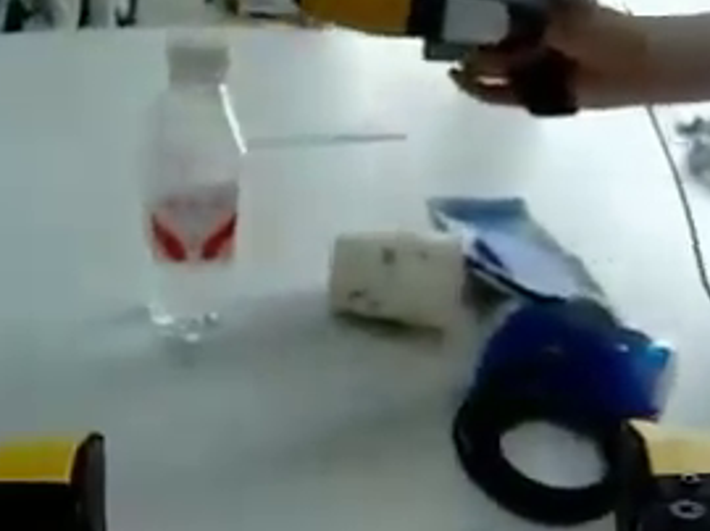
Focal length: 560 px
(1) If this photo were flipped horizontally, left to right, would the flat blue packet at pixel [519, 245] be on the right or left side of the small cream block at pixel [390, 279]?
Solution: left
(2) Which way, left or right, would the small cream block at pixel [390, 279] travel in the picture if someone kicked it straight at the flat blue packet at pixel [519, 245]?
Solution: right
